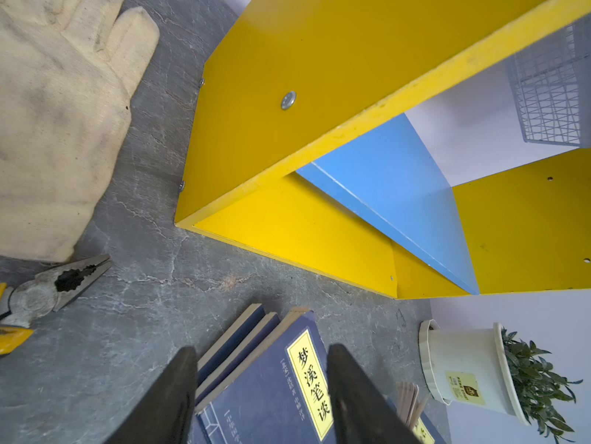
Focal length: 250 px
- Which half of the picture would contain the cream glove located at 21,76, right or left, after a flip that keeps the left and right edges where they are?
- Left.
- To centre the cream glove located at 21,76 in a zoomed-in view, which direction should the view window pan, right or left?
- Left.
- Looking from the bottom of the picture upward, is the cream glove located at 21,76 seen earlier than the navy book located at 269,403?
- No.
